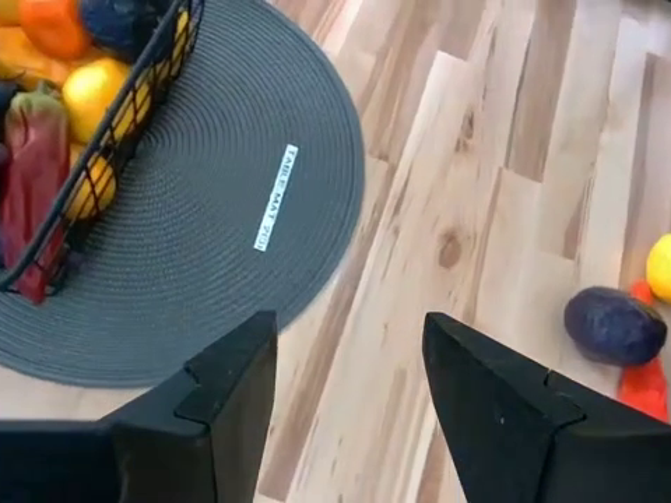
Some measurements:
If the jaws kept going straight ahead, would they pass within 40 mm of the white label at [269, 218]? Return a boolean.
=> False
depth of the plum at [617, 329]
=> 324 mm
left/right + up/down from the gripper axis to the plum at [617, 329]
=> Right by 205 mm, then down by 104 mm
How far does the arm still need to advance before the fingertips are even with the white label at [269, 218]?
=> 250 mm
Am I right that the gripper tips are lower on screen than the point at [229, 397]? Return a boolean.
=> False
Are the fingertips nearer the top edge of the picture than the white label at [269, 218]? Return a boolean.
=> False
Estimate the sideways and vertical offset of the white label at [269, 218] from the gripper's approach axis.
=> Left by 49 mm, then down by 39 mm
